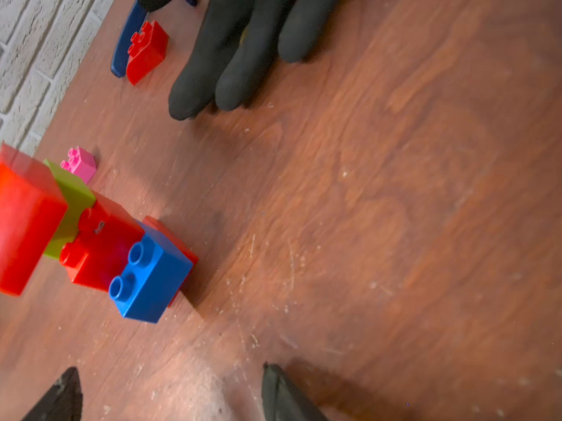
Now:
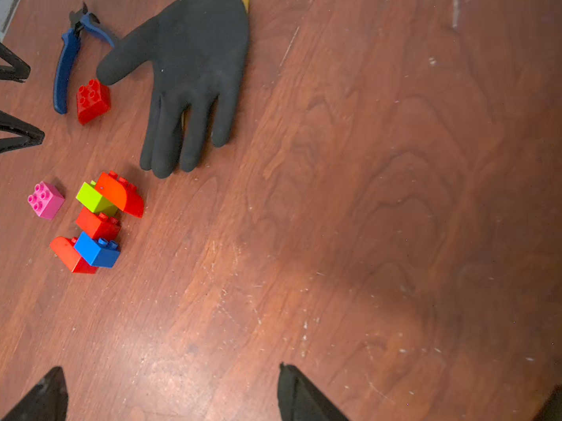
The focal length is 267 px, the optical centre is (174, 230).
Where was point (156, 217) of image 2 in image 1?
[177, 191]
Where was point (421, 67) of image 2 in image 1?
out of view
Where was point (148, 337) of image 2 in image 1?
[122, 378]
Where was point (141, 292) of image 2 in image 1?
hidden
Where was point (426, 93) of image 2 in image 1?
out of view
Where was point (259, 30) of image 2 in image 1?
out of view
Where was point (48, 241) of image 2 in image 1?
hidden
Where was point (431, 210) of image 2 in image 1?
out of view
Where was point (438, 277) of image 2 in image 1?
out of view
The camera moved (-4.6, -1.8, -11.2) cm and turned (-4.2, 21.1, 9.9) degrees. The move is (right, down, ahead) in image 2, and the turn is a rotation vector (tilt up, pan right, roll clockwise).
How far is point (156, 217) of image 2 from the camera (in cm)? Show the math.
Same point in image 1: (177, 191)
Lens distortion: small
With the camera's turn undone = (177, 191) rotated by (4.2, -21.1, -9.9) degrees = (65, 176)
Parallax in x = 65 - 156 = -91 px
Pixels from centre = 65 - 174 = -109 px
Depth = (focal length · move right - pixels from centre · move ahead) / parallax = (267 · (-4.6) - (-109) · (-11.2)) / (-91) = (-1228.2 - 1220.8) / (-91) = -2449 / (-91) = 26.9 cm
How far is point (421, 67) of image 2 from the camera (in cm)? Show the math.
Same point in image 1: out of view, so can't triangulate
Depth by eye ≈ 19.2 cm
